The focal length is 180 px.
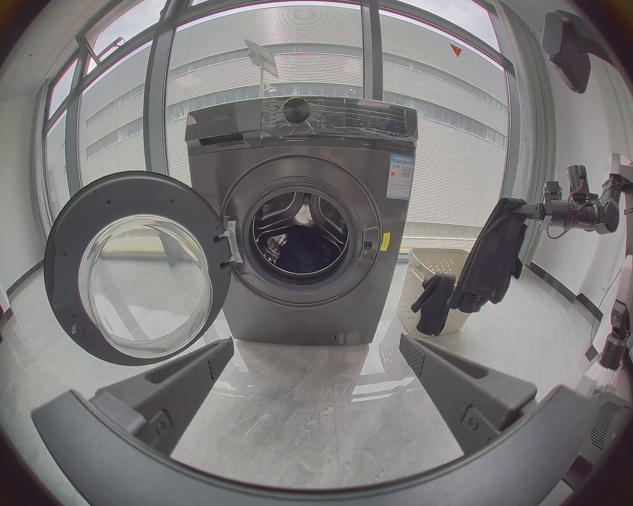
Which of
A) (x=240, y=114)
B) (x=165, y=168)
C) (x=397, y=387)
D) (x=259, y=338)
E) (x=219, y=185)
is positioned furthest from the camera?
(x=165, y=168)

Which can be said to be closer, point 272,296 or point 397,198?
point 397,198

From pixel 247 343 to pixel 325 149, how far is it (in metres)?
0.766

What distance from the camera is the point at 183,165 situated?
101.4 cm

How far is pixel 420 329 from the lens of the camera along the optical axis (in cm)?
59.6

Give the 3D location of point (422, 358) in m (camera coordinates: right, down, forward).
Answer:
(0.054, 0.054, 0.074)

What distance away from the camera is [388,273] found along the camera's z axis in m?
0.524

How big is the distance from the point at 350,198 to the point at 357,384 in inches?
24.54

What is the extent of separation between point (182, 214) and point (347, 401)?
721 mm

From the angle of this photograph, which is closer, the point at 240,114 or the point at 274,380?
the point at 240,114

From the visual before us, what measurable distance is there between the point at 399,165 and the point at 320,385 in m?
0.726

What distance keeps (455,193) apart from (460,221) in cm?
27.8

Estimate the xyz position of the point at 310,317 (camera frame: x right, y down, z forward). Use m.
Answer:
(-0.021, 0.227, 0.602)

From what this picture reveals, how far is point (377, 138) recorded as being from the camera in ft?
1.156

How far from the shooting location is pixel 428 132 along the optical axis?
993 mm

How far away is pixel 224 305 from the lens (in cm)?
58.1

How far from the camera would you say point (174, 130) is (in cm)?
88.2

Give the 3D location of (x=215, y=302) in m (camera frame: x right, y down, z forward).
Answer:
(-0.280, 0.137, 0.440)

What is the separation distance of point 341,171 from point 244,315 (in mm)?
573

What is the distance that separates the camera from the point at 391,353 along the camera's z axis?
25.73 inches

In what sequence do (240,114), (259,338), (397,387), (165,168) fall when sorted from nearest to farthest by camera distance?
(240,114) < (397,387) < (259,338) < (165,168)

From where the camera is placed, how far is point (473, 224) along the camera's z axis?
132.9 centimetres

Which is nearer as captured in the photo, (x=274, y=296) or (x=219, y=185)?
(x=219, y=185)
